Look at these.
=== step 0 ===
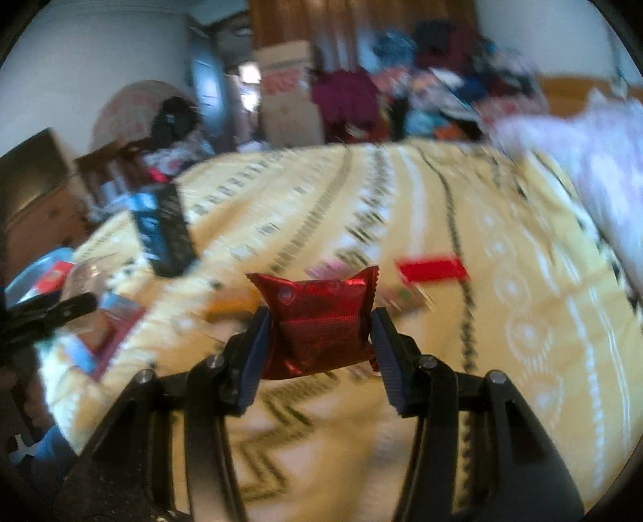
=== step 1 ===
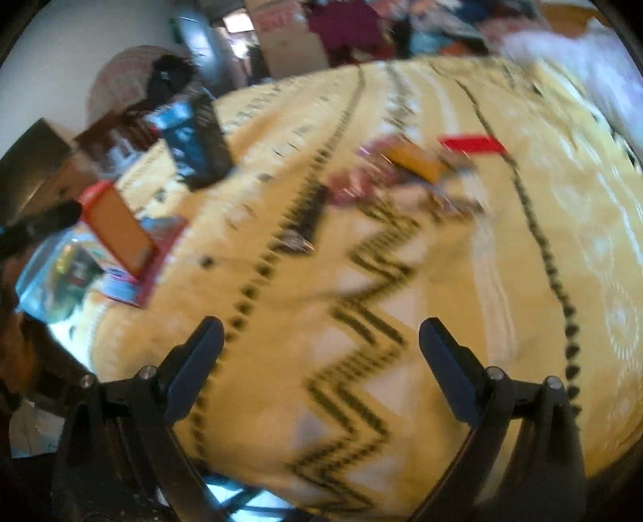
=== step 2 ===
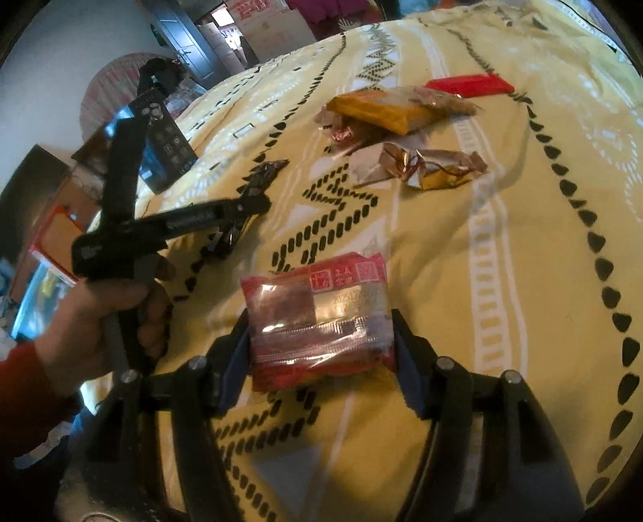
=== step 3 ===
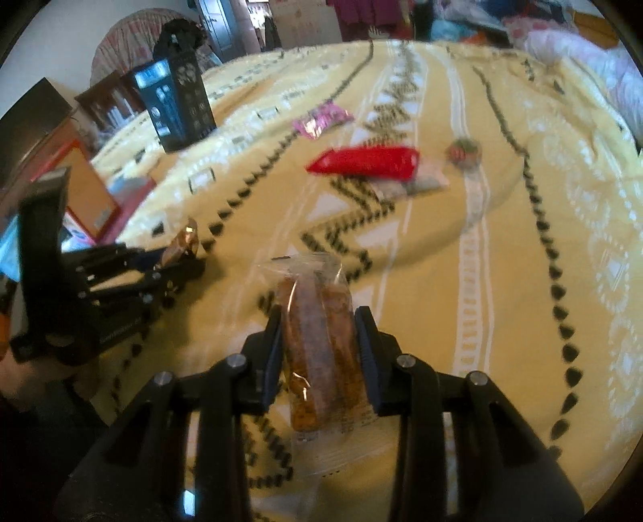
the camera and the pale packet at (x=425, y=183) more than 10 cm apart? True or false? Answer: true
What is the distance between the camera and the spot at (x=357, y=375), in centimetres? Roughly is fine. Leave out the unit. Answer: 10
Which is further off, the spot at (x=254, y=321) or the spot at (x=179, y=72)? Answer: spot at (x=179, y=72)
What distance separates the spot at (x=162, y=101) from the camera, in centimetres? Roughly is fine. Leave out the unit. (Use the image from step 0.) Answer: 171
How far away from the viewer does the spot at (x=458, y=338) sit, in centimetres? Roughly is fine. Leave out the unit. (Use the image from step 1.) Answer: 17
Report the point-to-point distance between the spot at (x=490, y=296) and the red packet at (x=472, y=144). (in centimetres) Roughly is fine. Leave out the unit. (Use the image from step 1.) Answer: 29
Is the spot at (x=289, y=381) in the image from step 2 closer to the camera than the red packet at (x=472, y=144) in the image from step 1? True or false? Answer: true
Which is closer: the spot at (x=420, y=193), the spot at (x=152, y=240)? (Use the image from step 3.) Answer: spot at (x=420, y=193)
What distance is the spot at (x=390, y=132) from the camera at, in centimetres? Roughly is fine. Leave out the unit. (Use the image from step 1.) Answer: 42
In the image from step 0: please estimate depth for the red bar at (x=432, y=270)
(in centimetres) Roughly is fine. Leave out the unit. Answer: 38
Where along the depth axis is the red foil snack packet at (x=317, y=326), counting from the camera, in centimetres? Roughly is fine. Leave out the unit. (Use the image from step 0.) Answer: 11
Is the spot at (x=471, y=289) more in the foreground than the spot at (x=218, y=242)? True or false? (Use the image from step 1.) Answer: true
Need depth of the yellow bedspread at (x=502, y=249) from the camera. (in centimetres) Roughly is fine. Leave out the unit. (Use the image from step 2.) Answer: 11
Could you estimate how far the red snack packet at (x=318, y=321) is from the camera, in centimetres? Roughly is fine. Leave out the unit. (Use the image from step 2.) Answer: 9
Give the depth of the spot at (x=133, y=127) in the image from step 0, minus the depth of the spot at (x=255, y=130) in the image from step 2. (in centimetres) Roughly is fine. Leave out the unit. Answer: 113
